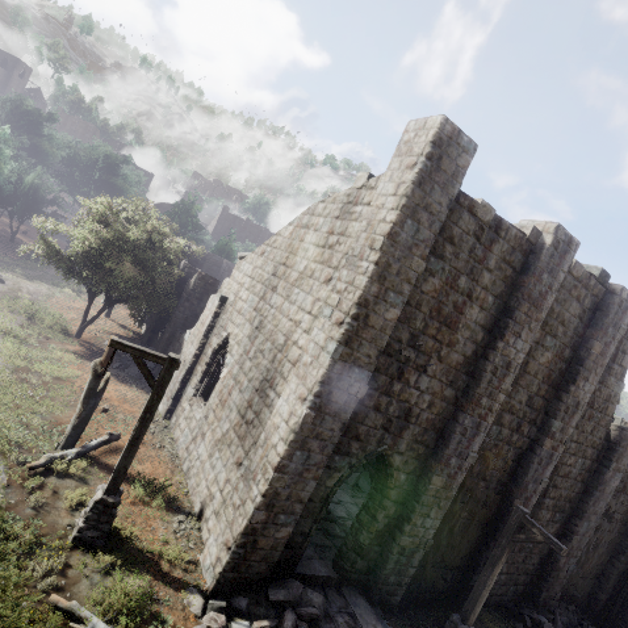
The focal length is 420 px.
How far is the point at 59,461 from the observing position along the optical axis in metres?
12.1

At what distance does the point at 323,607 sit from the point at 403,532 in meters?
2.97

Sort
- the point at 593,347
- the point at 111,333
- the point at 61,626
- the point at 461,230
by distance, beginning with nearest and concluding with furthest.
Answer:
the point at 61,626 → the point at 461,230 → the point at 593,347 → the point at 111,333

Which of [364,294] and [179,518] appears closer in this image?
[364,294]

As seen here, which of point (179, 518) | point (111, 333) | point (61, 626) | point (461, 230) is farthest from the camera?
point (111, 333)

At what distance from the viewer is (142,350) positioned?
958cm

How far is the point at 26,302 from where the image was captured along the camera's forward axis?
23.3 metres

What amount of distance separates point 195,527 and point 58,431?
5.68m

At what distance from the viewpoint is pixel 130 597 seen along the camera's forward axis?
871cm

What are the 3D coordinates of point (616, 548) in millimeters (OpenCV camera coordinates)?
(14165, 10924, 19343)

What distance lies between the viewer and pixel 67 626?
26.0 feet

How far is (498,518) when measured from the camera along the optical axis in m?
14.4

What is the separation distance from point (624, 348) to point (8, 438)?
20.7 metres

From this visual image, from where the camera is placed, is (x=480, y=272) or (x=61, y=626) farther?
(x=480, y=272)

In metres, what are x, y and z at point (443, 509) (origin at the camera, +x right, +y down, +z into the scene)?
(3.95, 5.91, 12.71)

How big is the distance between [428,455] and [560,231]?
24.5ft

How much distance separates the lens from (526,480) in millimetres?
14194

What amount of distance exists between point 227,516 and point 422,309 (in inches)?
285

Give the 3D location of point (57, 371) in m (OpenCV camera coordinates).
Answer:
(-10.66, 2.37, 17.84)

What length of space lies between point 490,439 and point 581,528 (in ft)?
25.5

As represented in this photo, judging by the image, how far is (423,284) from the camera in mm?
10724

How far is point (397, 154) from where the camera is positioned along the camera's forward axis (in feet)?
33.6

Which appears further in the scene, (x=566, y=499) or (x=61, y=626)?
(x=566, y=499)
